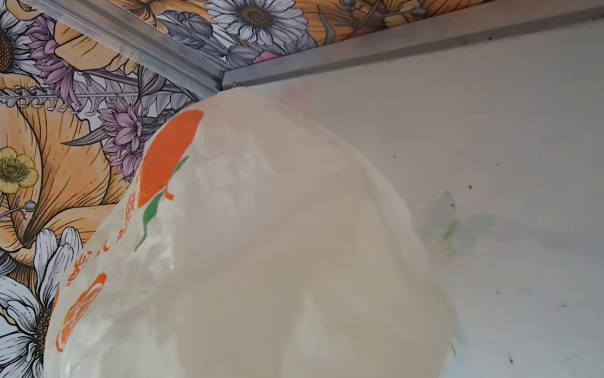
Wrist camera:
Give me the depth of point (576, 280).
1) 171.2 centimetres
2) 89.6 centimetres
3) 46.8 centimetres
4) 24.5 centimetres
4) 24.5 centimetres
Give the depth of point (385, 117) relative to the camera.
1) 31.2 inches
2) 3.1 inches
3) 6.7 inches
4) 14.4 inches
4) 14.4 inches
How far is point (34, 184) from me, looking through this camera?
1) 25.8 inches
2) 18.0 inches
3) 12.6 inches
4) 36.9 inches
2) 18.0 inches
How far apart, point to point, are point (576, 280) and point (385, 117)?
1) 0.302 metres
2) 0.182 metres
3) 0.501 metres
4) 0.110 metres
2) 0.182 metres
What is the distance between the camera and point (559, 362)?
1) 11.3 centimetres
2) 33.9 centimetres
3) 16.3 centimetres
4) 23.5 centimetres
4) 23.5 centimetres
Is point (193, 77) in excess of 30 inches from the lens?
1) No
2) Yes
1) No
